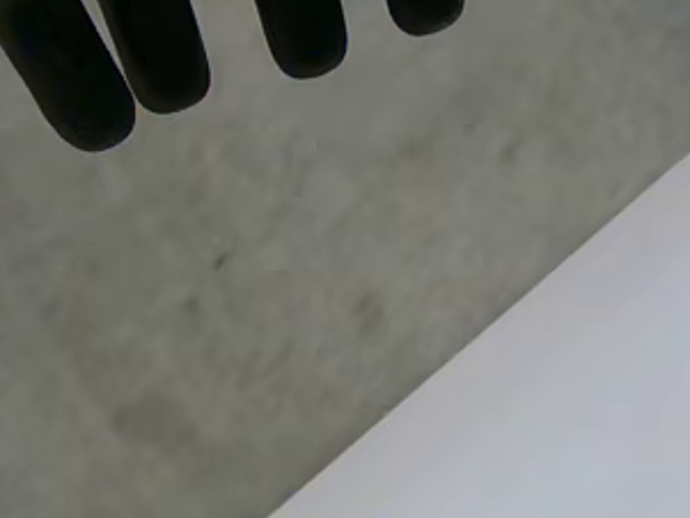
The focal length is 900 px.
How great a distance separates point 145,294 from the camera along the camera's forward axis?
632 mm

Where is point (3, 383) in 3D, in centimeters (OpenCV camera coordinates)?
(-21.7, 7.9, 58.5)

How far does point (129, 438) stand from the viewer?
2.007ft

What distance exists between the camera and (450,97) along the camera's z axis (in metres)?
0.768

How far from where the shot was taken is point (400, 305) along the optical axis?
0.714 metres

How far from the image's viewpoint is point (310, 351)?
67.6cm

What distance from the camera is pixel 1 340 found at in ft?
1.932

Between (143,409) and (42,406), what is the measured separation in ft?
0.213

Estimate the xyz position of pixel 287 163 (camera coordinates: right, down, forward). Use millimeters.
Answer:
(-43, -73, 693)

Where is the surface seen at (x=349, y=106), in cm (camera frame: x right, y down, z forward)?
(0.4, -12.3, 72.5)

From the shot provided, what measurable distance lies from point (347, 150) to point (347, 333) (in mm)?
146

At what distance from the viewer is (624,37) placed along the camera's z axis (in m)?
0.865

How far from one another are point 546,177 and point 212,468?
38.6 cm

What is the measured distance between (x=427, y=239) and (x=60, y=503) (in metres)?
0.337

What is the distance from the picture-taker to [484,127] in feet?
2.552

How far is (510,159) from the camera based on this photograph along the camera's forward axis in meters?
0.783

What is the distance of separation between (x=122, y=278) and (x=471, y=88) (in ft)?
1.124
